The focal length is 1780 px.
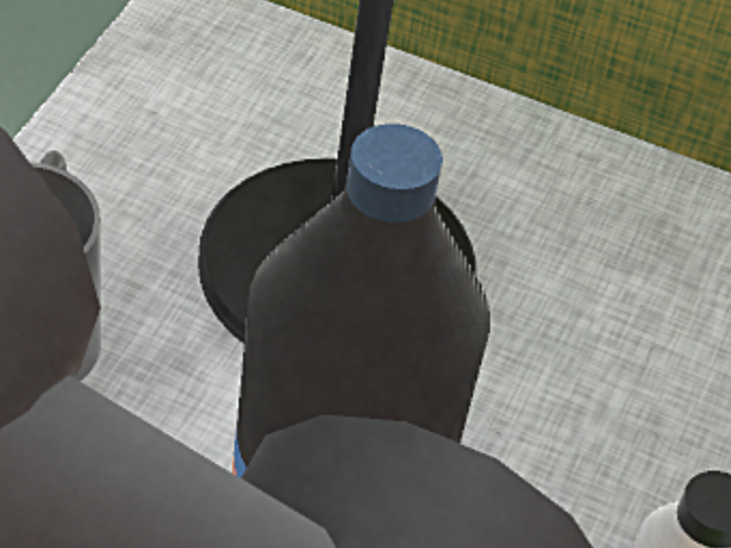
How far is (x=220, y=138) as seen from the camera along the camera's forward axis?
1.024 m

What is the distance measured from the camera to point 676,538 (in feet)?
2.459

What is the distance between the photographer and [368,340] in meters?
0.609

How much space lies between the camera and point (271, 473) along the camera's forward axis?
347mm

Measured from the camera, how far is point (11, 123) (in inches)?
81.79

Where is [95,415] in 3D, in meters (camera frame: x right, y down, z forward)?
(-0.044, 0.023, 0.285)

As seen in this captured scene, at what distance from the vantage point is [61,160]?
894 mm

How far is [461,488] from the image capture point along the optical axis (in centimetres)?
33.3

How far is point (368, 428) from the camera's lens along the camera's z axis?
34.4 cm

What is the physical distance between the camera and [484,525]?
330 mm
